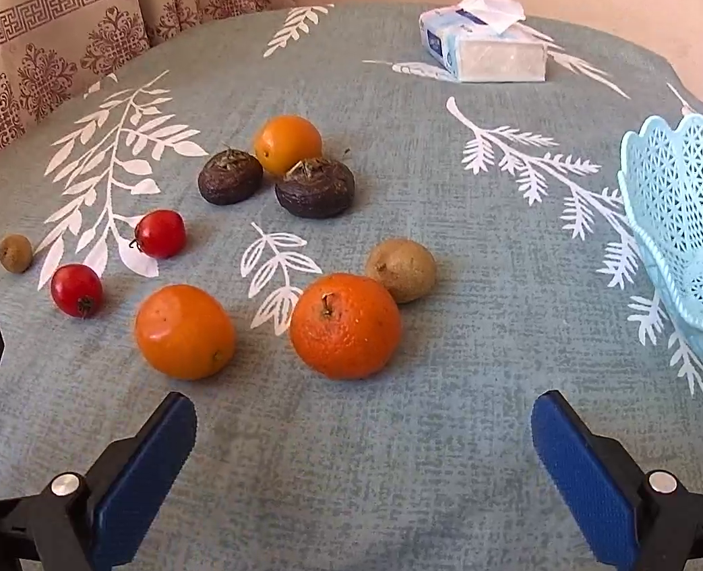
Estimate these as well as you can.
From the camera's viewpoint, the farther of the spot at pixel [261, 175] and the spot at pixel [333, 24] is the spot at pixel [333, 24].
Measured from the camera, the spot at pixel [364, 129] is 279 mm away.
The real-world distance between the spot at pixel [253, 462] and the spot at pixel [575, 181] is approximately 231 mm.
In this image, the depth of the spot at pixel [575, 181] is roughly 223 mm.
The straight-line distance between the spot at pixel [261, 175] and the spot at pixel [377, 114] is 111 mm.
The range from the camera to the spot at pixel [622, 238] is 187 mm.
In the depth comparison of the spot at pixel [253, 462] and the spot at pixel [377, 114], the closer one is the spot at pixel [253, 462].
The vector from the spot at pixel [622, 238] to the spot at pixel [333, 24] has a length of 441 mm.
